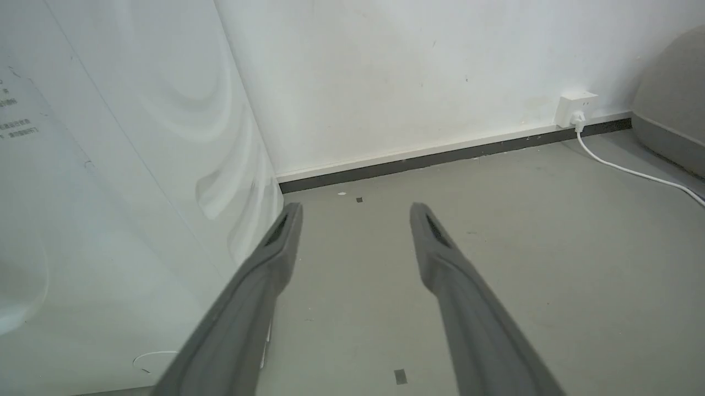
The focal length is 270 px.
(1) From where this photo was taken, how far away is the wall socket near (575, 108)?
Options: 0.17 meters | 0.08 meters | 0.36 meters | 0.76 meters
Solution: 0.76 meters
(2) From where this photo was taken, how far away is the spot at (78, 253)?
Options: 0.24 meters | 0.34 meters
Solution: 0.24 meters
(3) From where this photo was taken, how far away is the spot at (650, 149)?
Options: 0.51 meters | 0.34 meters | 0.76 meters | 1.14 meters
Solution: 0.76 meters
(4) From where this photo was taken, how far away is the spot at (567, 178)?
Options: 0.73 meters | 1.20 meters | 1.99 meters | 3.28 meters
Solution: 0.73 meters
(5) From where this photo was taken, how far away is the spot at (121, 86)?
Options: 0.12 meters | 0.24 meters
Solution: 0.24 meters
